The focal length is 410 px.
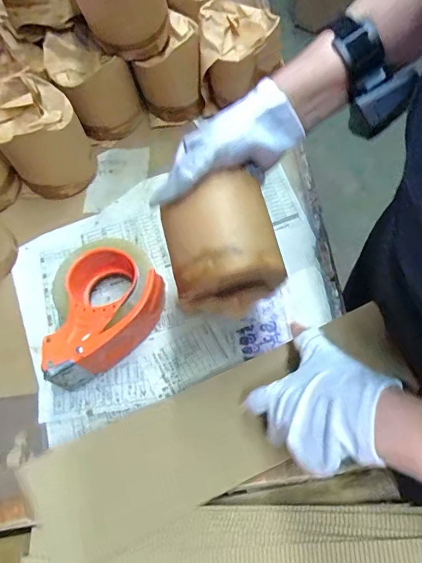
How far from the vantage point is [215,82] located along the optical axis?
0.597 meters

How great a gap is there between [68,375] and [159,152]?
359mm

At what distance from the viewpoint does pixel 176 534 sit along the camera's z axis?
39.8 centimetres

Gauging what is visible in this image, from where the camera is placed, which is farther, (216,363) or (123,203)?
(123,203)

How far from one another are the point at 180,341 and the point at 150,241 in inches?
5.98

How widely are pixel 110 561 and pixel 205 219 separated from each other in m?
0.335

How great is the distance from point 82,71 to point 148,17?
0.120 m

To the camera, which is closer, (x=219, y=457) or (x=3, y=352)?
(x=219, y=457)

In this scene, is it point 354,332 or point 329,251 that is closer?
point 354,332

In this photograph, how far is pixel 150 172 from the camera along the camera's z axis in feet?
2.108

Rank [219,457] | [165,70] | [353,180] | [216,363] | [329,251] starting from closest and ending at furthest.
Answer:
[219,457] → [216,363] → [329,251] → [165,70] → [353,180]

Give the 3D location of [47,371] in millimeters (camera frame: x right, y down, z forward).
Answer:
(-164, 93, 437)

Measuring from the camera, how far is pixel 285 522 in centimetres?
38.5

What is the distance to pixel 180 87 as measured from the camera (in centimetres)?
61.2

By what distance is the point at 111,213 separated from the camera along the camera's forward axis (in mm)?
602

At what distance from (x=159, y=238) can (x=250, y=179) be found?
0.720ft

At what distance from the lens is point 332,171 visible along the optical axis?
1.685 meters

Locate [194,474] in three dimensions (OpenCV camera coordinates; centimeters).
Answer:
(-1.6, 19.9, 41.8)

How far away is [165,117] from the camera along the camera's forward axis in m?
0.660

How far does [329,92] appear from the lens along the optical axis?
0.374m

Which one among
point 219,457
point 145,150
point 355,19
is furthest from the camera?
point 145,150

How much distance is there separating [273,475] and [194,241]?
25.8 cm

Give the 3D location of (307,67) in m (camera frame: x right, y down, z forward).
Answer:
(0.086, -0.187, 0.370)
